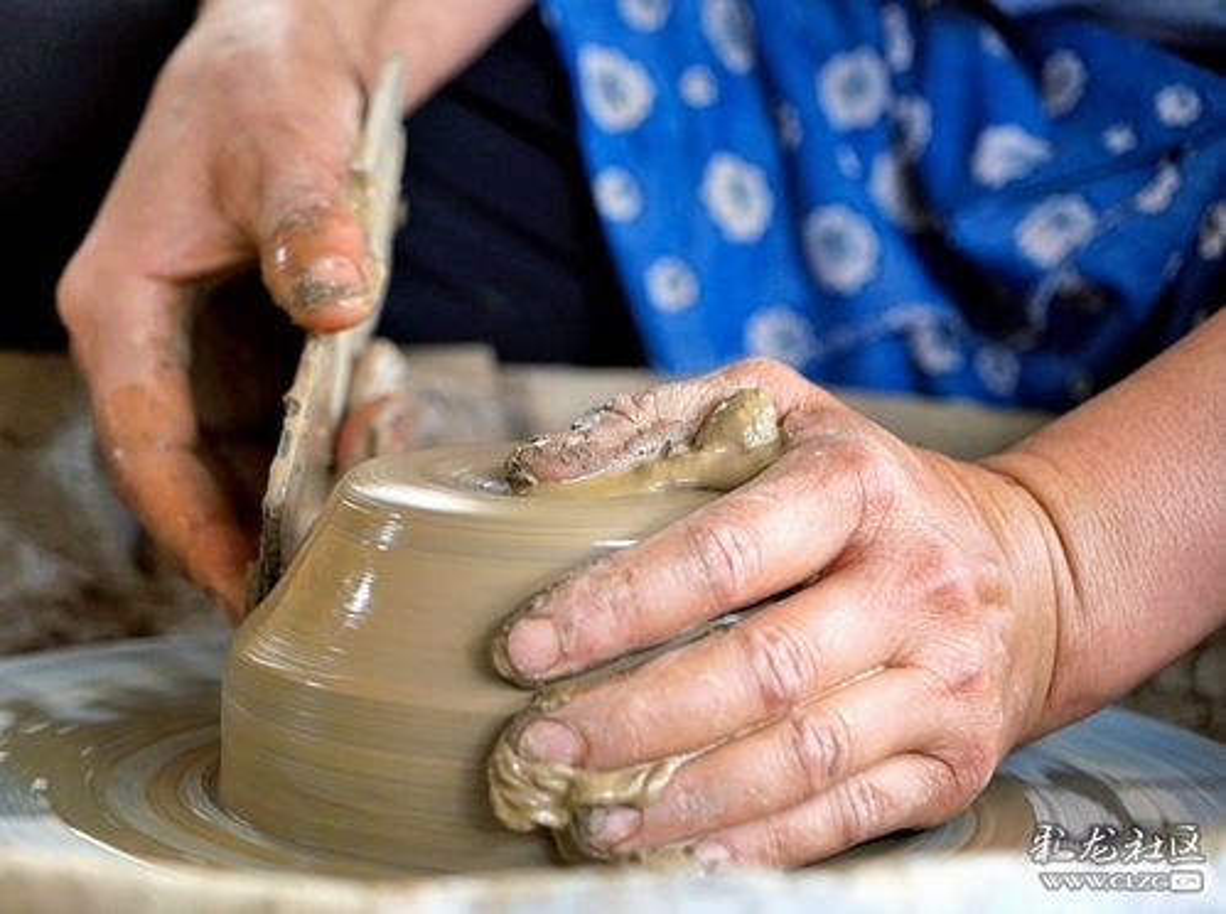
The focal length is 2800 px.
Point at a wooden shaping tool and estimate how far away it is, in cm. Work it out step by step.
Location: (332, 352)
Edges: (254, 603), (401, 62)
Span in pixels = √((401 - 254)² + (603 - 62)²) = 561 px
True span ≈ 15.5 cm
Depth = focal length · true span / span in pixels = 2800 · 15.5 / 561 = 77.4 cm
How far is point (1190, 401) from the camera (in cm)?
71.5
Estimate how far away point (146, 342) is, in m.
0.832
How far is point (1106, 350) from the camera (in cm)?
92.6
